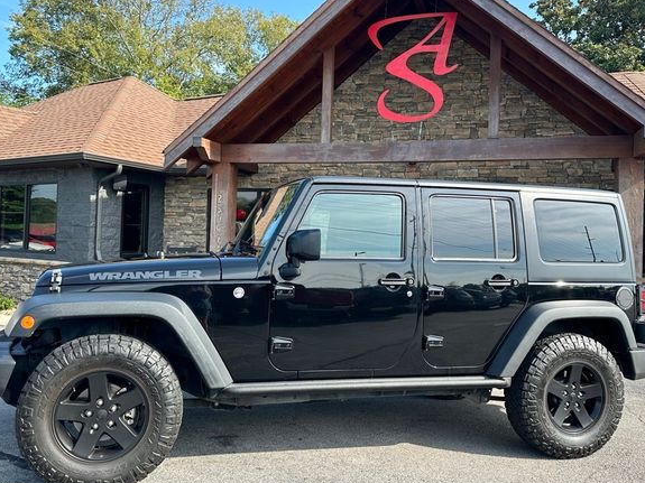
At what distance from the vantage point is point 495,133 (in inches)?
329

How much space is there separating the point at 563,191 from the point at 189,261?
2.96m

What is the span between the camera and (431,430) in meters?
4.76

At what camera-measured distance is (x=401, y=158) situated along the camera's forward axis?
341 inches

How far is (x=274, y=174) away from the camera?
40.1 feet

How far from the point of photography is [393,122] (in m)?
11.8

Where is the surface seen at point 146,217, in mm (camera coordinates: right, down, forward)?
(-3904, -522, 12416)

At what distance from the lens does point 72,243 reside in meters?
11.5

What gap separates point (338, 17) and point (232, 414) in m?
6.36

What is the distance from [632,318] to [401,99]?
317 inches

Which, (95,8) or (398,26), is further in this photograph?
(95,8)

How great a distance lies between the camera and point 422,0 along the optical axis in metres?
10.4

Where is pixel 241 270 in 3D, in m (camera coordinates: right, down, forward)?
(-0.55, 0.20, 3.79)

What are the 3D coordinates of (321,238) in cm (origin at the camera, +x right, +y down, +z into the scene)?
(-1, -2, 388)

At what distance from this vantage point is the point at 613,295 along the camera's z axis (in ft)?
14.5

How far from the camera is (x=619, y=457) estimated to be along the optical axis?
4.29 meters

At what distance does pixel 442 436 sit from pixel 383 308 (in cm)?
143

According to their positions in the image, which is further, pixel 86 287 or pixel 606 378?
pixel 606 378

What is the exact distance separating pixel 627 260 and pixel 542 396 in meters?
1.33

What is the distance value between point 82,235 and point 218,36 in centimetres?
2836

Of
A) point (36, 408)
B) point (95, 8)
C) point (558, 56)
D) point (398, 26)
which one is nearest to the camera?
point (36, 408)

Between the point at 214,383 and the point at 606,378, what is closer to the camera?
the point at 214,383

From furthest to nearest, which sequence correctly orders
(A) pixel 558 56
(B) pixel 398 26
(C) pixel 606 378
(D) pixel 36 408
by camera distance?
(B) pixel 398 26 → (A) pixel 558 56 → (C) pixel 606 378 → (D) pixel 36 408
